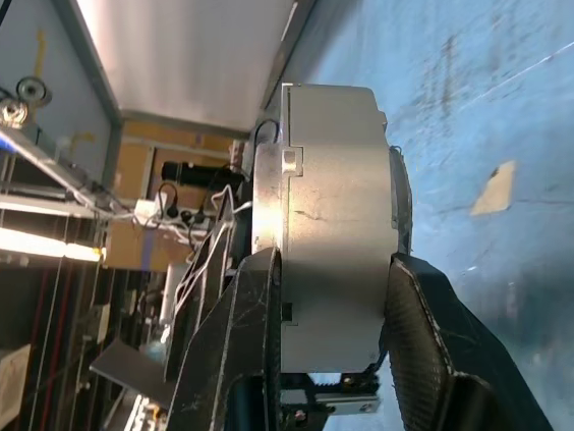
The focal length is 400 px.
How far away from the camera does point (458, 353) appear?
62 millimetres

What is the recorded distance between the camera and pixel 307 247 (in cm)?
9.0

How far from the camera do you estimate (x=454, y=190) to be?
0.791ft

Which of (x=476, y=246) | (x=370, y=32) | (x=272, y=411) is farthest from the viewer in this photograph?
(x=370, y=32)

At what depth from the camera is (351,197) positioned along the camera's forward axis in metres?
0.092

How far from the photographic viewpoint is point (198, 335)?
0.069m

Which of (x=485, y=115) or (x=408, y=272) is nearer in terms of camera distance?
(x=408, y=272)

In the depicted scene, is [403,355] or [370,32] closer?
[403,355]

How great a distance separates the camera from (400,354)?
80mm

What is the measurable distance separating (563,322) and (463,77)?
6.17 inches

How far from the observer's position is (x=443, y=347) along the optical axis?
0.207 feet

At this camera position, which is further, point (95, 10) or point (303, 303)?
point (95, 10)

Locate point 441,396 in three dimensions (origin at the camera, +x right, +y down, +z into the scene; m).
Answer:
(0.024, 0.028, 0.062)

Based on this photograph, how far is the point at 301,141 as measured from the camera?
9.8 cm

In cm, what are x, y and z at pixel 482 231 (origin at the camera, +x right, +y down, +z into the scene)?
(10.3, 0.9, 21.0)

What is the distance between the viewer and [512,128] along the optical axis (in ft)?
0.663

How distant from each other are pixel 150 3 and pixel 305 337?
855mm

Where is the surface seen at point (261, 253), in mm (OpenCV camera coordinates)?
(-6, 8, 89)

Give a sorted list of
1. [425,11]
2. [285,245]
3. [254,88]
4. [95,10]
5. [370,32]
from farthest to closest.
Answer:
[254,88] → [95,10] → [370,32] → [425,11] → [285,245]

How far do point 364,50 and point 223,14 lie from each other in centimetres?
47.7

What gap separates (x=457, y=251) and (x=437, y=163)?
6.4 cm

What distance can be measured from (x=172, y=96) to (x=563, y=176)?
1065 mm

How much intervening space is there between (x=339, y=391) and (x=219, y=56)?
867mm
